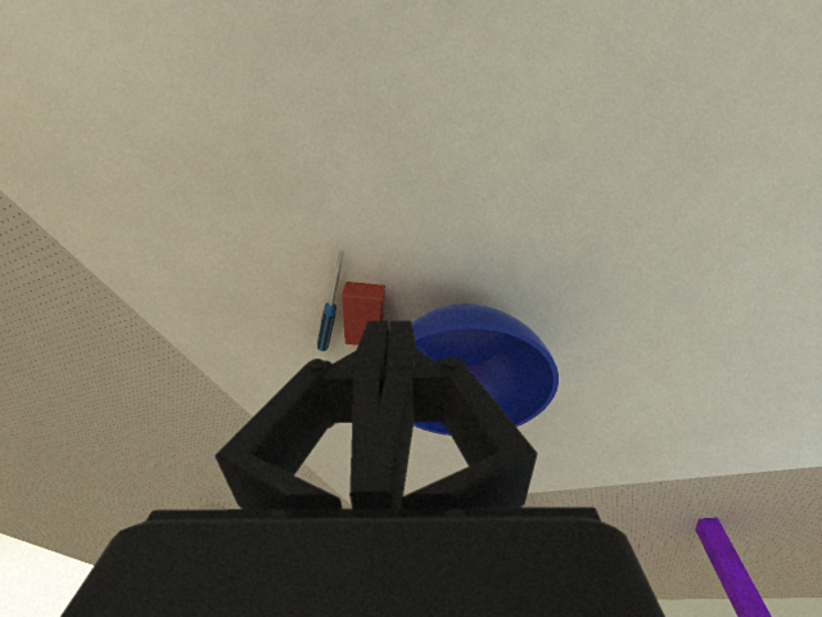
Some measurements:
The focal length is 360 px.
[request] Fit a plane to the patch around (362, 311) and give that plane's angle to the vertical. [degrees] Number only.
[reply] 90
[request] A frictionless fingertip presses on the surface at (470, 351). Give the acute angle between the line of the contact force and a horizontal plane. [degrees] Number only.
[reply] 90
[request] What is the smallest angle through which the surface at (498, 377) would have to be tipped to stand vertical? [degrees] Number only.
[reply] 37
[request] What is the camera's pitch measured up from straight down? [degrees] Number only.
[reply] 40
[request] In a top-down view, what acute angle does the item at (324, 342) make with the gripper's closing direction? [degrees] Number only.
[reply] 72
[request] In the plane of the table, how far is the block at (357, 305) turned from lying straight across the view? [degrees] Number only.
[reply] 86
